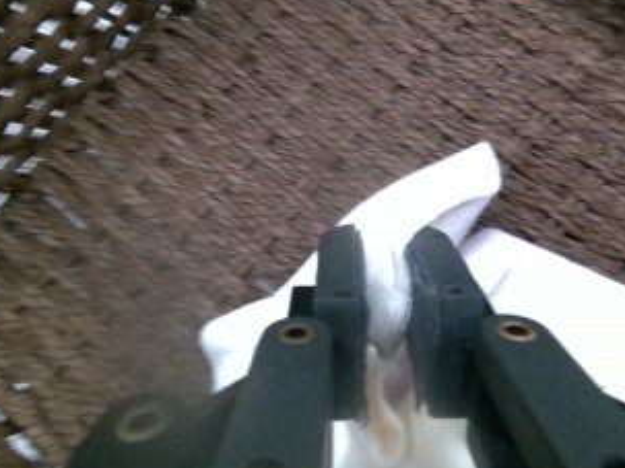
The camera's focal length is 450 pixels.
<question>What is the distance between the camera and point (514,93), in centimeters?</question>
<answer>around 15.5 centimeters</answer>
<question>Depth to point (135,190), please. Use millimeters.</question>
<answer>around 167 millimeters</answer>
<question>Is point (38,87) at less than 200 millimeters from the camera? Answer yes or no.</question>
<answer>yes</answer>
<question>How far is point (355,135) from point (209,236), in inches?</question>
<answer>around 2.5 inches</answer>
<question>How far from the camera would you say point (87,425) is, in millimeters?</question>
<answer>around 155 millimeters</answer>
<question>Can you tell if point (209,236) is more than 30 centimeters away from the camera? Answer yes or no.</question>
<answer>no</answer>
